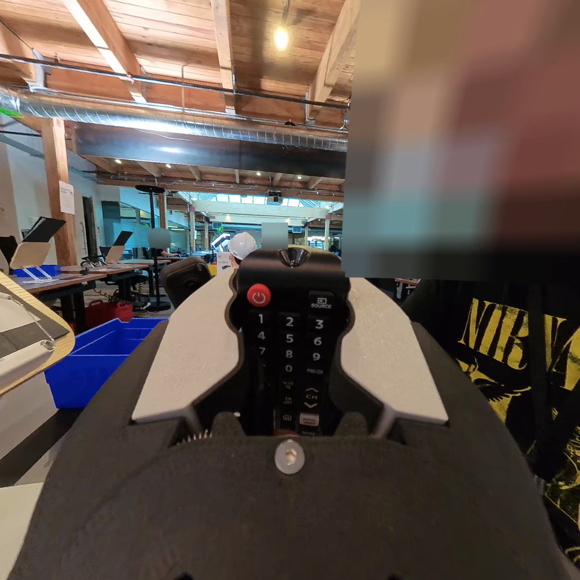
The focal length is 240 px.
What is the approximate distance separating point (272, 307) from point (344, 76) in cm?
433.3

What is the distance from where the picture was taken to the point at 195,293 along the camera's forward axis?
0.104 meters

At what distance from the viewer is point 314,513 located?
1.65 inches

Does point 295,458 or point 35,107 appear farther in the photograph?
point 35,107

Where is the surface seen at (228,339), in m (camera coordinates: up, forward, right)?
(-0.017, 0.081, -0.021)

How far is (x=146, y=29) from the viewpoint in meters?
2.749

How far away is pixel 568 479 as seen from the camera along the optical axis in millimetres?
230

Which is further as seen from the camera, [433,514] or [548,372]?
[548,372]

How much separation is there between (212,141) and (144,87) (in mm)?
1038

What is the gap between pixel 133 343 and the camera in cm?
59.1

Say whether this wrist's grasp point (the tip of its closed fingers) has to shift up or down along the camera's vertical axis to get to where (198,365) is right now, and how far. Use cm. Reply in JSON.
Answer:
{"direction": "down", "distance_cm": 3.3}

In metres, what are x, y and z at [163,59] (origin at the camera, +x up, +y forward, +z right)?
(3.002, 3.175, -1.646)

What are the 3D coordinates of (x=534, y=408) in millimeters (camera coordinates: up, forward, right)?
(-128, 262, 264)

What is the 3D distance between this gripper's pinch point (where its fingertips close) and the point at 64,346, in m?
0.307

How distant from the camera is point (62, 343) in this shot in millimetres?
283

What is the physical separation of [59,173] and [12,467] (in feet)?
15.376

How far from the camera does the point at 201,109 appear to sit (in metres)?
3.635

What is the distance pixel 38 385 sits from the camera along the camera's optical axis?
0.478 m

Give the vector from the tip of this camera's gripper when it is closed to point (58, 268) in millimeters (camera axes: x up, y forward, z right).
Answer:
(205, 2312, -2337)

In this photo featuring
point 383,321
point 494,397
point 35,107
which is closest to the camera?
point 383,321

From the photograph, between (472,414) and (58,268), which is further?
(58,268)

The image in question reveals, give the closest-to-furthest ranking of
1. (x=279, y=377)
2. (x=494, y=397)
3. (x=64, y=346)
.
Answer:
(x=279, y=377)
(x=64, y=346)
(x=494, y=397)

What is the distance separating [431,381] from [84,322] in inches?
147.71

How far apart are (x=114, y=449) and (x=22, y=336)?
0.303 metres

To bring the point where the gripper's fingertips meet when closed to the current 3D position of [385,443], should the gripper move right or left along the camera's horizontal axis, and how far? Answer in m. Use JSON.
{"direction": "right", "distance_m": 0.019}

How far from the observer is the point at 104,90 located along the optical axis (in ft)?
11.129

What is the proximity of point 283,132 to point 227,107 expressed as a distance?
885 mm
